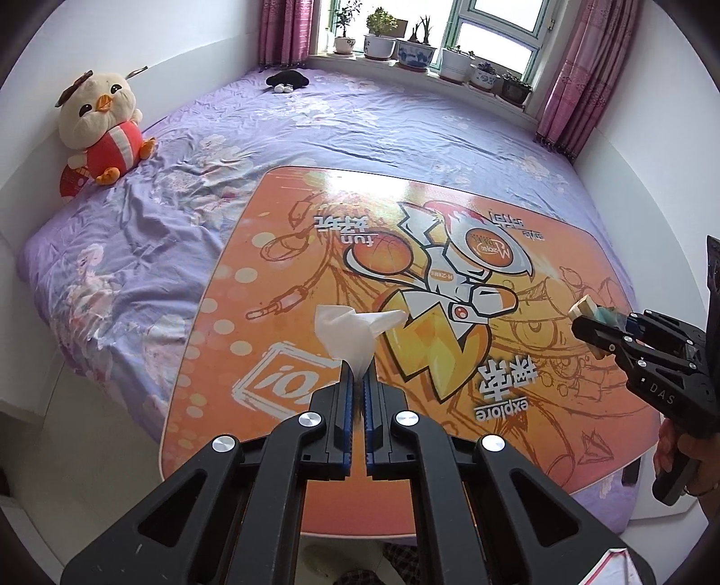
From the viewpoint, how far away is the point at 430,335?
215 millimetres

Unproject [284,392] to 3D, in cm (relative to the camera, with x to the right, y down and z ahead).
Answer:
(-5.1, 6.6, 17.7)

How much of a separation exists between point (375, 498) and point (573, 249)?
0.42 m

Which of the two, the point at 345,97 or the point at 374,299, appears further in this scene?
the point at 345,97

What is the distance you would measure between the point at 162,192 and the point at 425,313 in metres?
0.82

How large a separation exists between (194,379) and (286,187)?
0.24 meters

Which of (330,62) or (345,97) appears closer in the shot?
(345,97)

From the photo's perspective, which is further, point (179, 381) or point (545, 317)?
point (545, 317)

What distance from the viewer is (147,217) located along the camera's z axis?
547 mm

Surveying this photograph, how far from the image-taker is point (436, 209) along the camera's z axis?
1.029ft

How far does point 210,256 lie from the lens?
52.9 cm

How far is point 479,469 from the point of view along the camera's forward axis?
59mm

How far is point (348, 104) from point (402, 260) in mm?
1204

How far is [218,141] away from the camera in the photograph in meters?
0.78

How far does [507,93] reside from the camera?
1.14 meters

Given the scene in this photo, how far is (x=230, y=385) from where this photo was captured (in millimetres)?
173

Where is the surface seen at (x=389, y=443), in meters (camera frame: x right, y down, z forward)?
(0.009, 0.041, 0.070)

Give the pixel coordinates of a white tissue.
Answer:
(351,335)

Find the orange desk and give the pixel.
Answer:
(288, 252)

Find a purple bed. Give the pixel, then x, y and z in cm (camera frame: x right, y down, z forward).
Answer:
(405,121), at (20.7, -77.9, 104.1)
